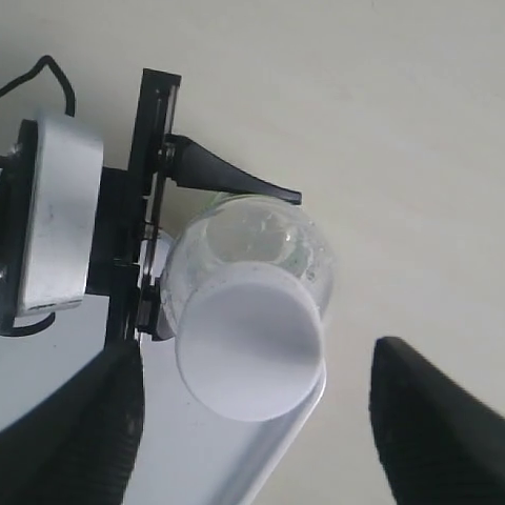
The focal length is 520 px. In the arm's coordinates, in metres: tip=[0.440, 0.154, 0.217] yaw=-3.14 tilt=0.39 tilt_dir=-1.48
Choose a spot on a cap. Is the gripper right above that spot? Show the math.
Cap: at (249, 352)
Where the gripper would land: (260, 365)
Gap right in the picture: about -0.003 m
Gap up in the picture: about 0.003 m
Picture right, in the arm's axes = (cos(yaw), sin(yaw)) = (cos(-3.14), sin(-3.14)) = (-1.000, -0.002)
Picture up, in the arm's axes = (-sin(yaw), cos(yaw)) = (0.002, -1.000)
Move = gap right * picture right + gap up * picture up = -0.003 * (-1.000, -0.002) + 0.003 * (0.002, -1.000) = (0.003, -0.003) m
New position = tip + move = (0.440, 0.154) + (0.003, -0.003) = (0.443, 0.151) m
Length of the move = sqrt(0.003^2 + (-0.003)^2) = 0.004 m
Lined up (within 0.02 m)? 0.004 < 0.02, so yes
